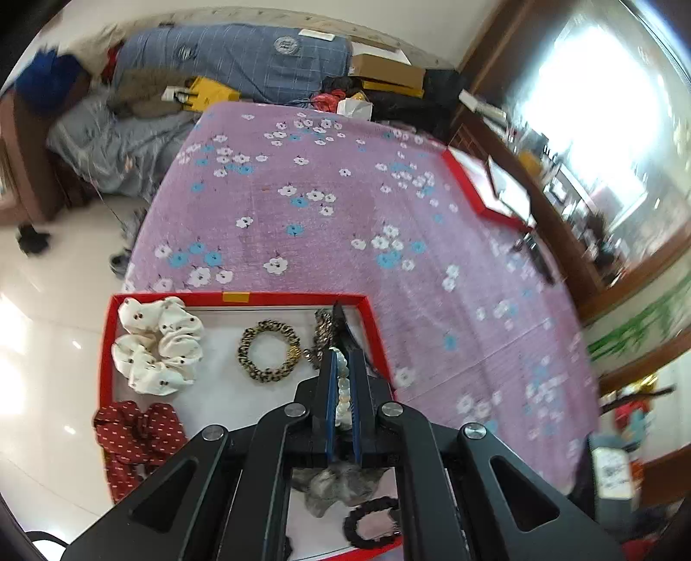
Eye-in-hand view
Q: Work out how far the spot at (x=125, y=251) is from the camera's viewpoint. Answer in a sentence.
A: Relative to the camera, the spot at (x=125, y=251) sits at a depth of 86.5 cm.
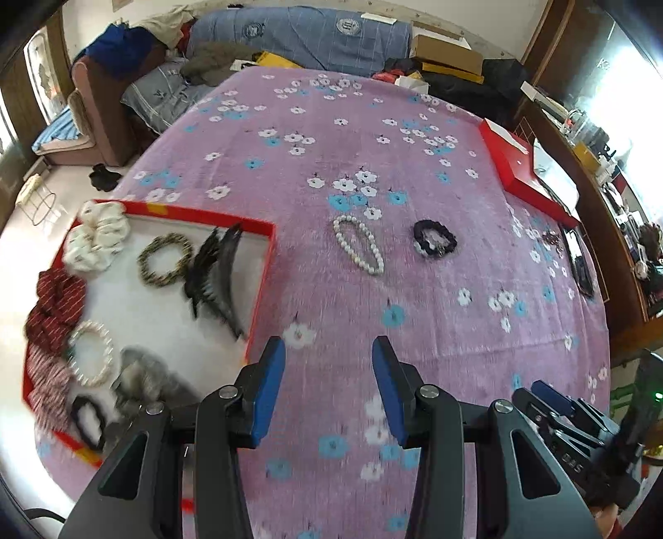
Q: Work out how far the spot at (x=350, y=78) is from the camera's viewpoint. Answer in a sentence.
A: Relative to the camera, the spot at (x=350, y=78) sits at a depth of 44.5 cm.
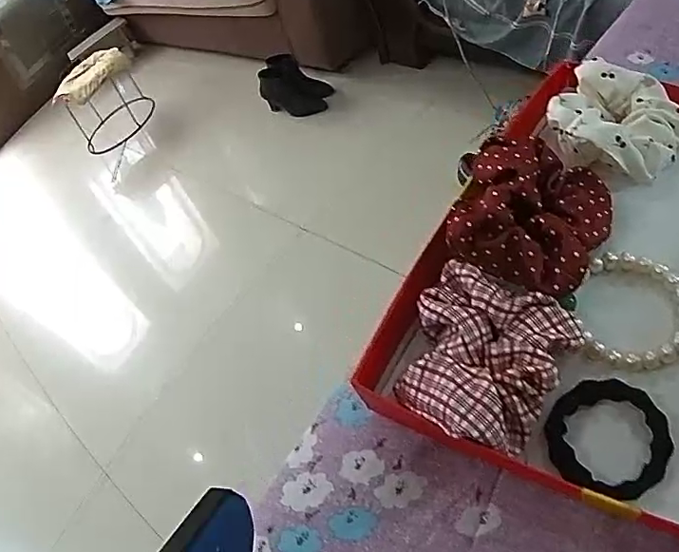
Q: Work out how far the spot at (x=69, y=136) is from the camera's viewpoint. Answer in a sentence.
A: Relative to the camera, the spot at (x=69, y=136) sits at a depth of 252.8 cm.
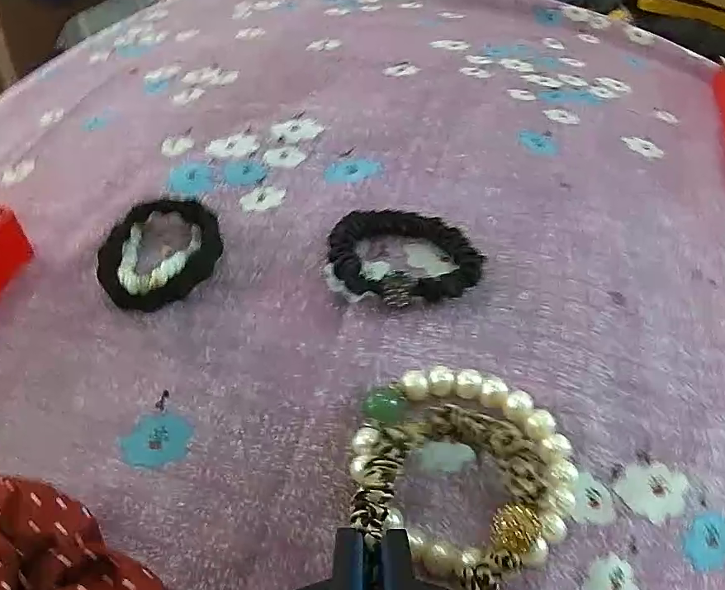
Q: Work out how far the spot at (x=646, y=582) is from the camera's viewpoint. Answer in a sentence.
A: Relative to the camera, the spot at (x=646, y=582) sits at a depth of 11.8 cm.
